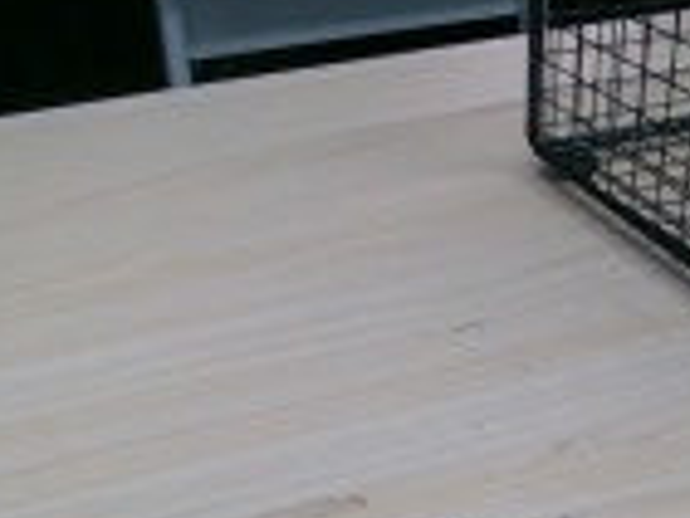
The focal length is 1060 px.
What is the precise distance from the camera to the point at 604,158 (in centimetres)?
39.8

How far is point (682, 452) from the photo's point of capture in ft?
0.770

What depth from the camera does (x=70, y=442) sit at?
10.15 inches

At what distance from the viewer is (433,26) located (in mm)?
1625

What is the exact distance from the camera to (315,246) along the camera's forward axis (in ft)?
1.145

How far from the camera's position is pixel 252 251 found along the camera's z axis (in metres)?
0.350

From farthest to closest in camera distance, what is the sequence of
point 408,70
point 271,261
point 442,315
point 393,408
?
point 408,70, point 271,261, point 442,315, point 393,408

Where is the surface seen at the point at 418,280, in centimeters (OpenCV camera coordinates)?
(2.2, 0.7, 32.2)

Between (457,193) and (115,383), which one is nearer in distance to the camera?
(115,383)

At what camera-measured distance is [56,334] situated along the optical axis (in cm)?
30.9

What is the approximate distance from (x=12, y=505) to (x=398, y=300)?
0.126m

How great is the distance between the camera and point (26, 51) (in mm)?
1527

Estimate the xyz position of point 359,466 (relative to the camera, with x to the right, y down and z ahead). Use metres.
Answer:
(0.003, 0.048, 0.240)

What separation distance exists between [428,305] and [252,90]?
0.235 metres

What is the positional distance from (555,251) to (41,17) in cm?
132.4

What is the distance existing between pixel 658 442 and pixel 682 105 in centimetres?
24.6

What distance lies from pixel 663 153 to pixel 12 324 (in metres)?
0.229

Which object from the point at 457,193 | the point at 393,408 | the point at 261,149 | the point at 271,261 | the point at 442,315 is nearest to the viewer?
the point at 393,408

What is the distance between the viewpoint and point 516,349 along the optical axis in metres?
0.282

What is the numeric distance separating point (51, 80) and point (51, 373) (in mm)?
1342

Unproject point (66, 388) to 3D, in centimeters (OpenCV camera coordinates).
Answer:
(-7.3, 3.5, 28.0)

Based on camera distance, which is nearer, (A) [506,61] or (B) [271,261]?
(B) [271,261]

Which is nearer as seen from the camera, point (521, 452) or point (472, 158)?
point (521, 452)
